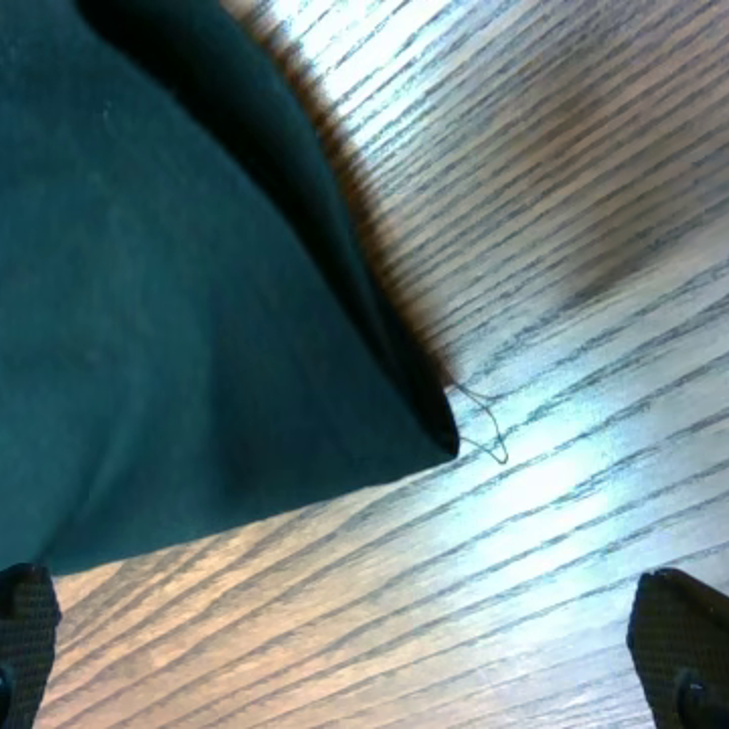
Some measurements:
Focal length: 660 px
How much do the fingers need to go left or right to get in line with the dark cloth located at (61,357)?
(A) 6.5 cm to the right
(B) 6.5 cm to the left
B
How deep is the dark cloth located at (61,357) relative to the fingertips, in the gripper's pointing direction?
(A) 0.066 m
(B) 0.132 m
A
